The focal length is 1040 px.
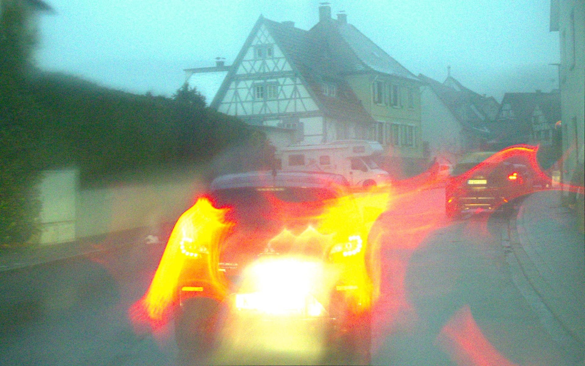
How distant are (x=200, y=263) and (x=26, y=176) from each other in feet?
36.8

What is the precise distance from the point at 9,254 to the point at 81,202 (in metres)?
2.90

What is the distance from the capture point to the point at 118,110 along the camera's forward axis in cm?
2262

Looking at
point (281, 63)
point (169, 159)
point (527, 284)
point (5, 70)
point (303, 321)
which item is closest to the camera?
point (303, 321)

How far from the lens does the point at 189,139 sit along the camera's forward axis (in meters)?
27.2

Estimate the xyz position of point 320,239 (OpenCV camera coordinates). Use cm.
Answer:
(22, 45, 781)

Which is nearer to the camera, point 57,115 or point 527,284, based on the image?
point 527,284

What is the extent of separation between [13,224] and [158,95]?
8071 millimetres

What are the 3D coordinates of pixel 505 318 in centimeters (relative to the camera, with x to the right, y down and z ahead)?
(218, 140, 1058)

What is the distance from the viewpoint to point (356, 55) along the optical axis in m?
71.5

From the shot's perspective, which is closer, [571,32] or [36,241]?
[36,241]

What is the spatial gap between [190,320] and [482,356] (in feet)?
7.91

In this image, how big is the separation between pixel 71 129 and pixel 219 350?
524 inches

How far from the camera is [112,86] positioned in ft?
73.4

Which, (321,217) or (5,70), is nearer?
(321,217)

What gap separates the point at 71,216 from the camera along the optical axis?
20.1 m

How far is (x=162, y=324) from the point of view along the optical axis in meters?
7.63

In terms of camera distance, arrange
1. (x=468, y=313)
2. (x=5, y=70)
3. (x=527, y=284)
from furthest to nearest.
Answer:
(x=5, y=70)
(x=527, y=284)
(x=468, y=313)

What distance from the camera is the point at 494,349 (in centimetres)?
881

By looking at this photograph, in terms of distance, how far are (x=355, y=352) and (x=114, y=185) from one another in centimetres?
1611

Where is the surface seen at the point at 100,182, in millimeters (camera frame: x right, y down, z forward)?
(-4222, 78, 23134)

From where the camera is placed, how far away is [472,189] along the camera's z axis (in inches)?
1147

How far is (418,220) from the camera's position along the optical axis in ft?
25.4
